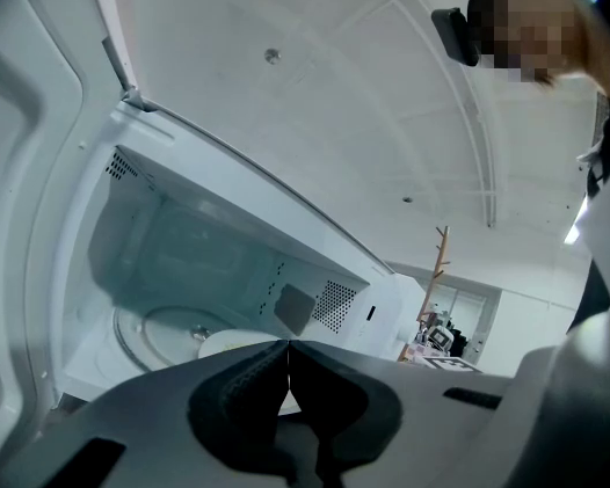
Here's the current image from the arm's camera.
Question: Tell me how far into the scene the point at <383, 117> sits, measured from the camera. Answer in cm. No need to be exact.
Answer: About 238 cm.

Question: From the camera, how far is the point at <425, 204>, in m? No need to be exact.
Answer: It's roughly 3.69 m from the lens.

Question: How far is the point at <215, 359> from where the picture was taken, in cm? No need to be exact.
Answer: Depth: 7 cm.

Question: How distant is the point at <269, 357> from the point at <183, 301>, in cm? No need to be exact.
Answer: Straight line: 30 cm.

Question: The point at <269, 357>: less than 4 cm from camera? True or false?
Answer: false

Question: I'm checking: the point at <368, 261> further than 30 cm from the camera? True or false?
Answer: false

